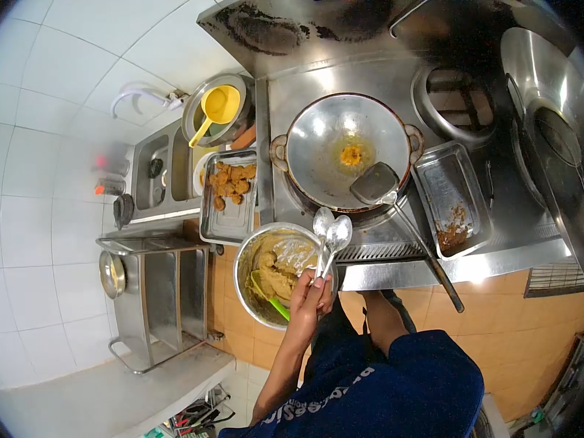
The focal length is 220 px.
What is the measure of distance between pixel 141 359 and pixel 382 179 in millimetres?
1820

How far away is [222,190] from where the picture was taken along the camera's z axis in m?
0.81

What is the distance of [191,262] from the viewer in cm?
150.2

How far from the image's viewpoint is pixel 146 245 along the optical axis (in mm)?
1302

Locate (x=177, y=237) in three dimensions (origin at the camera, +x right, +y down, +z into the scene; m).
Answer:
(-0.864, 0.139, 1.530)

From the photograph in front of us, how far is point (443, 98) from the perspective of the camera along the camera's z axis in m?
0.74

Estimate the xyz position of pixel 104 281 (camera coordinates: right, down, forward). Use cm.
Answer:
(-117.6, 39.0, 100.0)

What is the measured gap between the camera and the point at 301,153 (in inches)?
24.58

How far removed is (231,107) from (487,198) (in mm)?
929

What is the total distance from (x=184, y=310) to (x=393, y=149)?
1.71 metres

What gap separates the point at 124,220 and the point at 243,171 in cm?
89.1

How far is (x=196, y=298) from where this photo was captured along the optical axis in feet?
4.73

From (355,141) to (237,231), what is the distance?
1.732 feet

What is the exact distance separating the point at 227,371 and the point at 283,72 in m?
2.06

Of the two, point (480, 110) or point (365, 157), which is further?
point (480, 110)

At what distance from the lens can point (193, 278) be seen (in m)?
1.48

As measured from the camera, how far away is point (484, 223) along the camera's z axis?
19.08 inches

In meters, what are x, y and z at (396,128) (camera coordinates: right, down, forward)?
(0.278, -0.239, 0.511)

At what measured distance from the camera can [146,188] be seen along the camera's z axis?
1.14m
